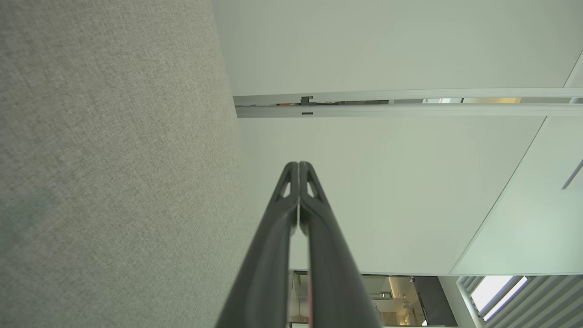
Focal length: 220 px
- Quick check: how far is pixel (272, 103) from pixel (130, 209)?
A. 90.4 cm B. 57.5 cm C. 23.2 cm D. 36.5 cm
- B
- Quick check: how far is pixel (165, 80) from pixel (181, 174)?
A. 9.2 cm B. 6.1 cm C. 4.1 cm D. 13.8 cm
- A
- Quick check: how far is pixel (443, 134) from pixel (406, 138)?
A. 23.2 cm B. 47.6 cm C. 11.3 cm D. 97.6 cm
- C
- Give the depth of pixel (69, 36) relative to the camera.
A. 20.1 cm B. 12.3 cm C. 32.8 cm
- B
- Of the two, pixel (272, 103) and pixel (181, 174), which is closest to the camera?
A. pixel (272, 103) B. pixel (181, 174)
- B
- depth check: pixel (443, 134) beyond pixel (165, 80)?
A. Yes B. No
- A
